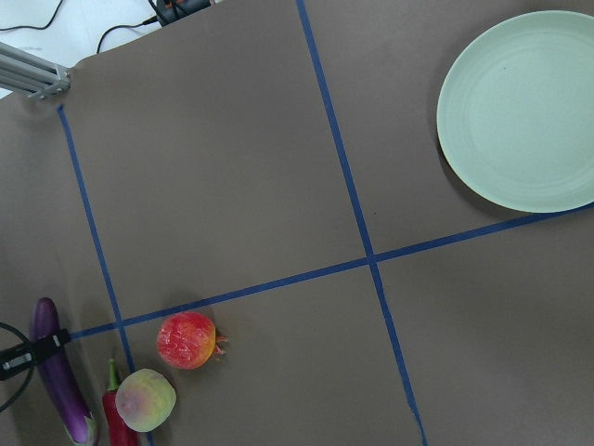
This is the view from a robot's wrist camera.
Is the spot at pixel <350, 268> out past 40 cm from the camera?
Answer:
yes
So how far away from us is the spot at pixel <462, 179> in this picture? Tell me briefly.
Answer:
Its depth is about 50.2 cm.
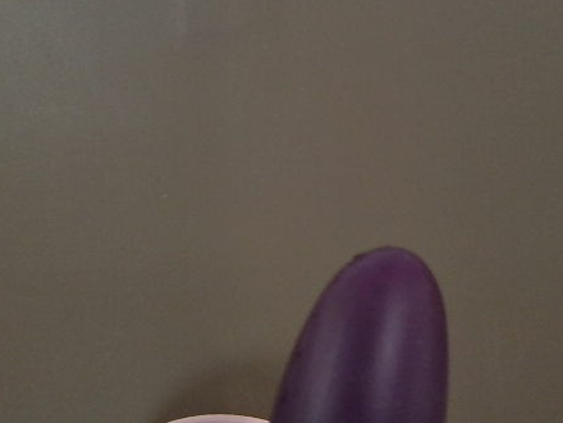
Is the spot at pixel <415, 242> out past 18 cm from the camera?
Answer:
yes
So how far away from us is the spot at pixel <369, 278> in this picture? Tell me briefly.
Answer:
Its depth is about 13.5 cm.
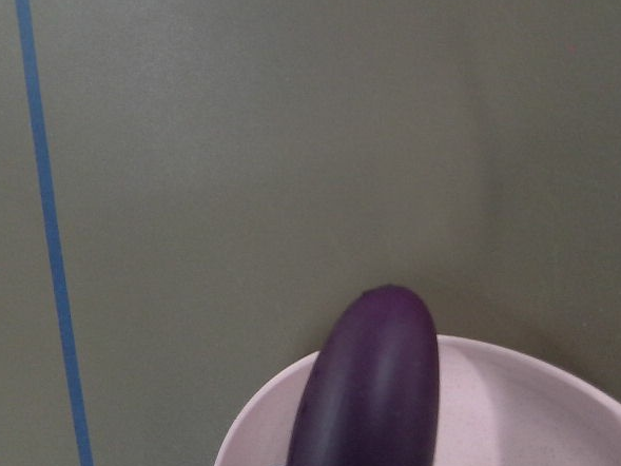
Is the spot at pixel <140, 198> out past 14 cm from the camera?
Answer:
yes
So how far away from us is the spot at pixel <179, 115> in this picture? Tell me briefly.
Answer:
Its depth is about 24.3 cm.
